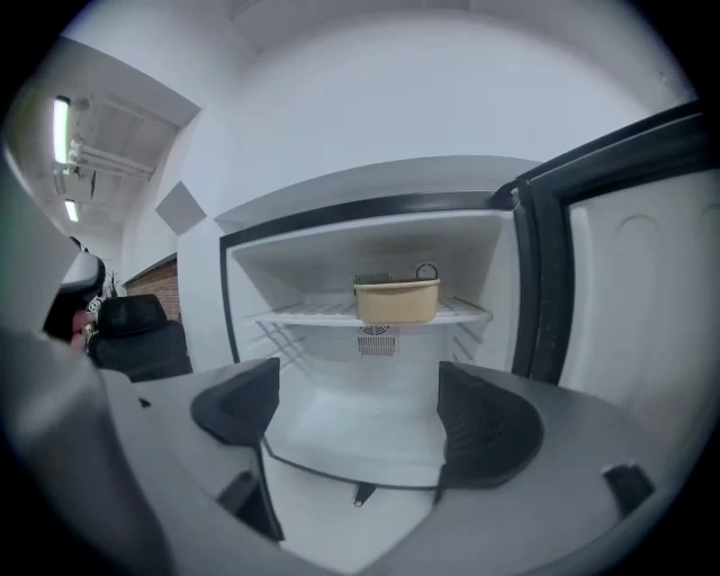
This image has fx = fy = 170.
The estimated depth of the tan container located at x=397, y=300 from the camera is 185 millimeters.
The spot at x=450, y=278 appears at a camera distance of 333 millimeters.
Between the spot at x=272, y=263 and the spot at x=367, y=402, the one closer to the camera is the spot at x=272, y=263.
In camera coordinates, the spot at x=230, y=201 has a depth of 557 millimeters.
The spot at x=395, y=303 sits 186 millimeters from the camera.
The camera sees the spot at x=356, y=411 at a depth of 376 millimeters.
